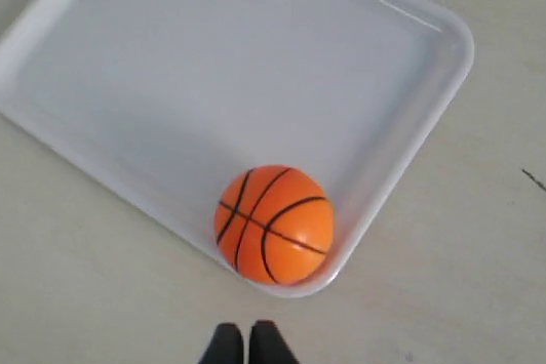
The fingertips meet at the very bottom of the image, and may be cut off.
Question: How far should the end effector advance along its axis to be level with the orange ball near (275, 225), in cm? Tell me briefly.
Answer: Approximately 10.5 centimeters.

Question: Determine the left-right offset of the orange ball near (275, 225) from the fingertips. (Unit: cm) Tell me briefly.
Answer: Roughly 1.4 centimeters right for the orange ball near (275, 225).

